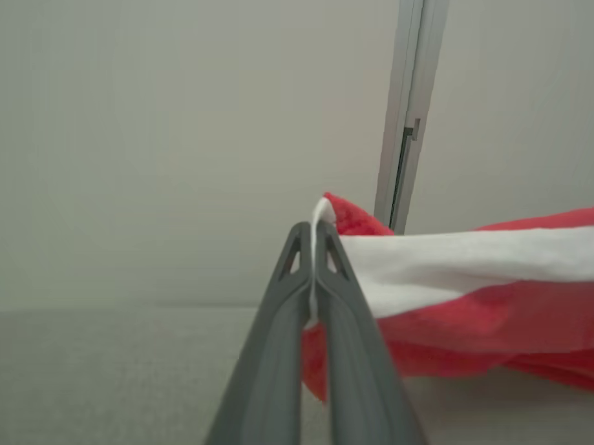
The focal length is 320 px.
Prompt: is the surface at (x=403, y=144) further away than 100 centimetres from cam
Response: No.

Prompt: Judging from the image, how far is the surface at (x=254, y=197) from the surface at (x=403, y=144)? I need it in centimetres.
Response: 26.5 centimetres.

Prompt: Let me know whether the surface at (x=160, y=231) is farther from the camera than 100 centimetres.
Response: No.

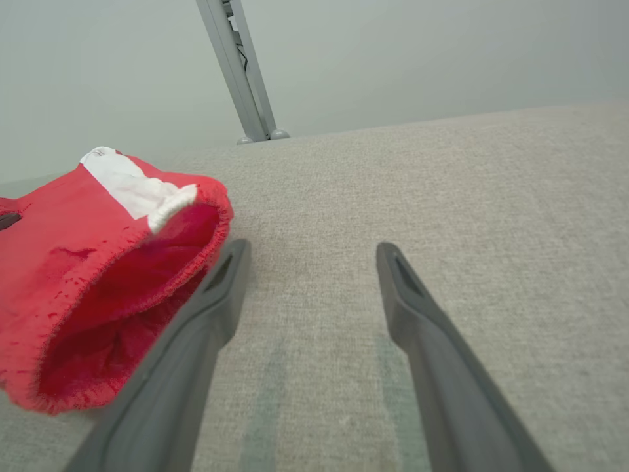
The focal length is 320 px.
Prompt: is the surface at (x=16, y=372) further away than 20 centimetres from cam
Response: No.

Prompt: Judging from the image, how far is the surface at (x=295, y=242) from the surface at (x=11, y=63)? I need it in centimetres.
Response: 78.7 centimetres.

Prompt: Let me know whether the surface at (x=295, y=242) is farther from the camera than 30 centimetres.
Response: No.

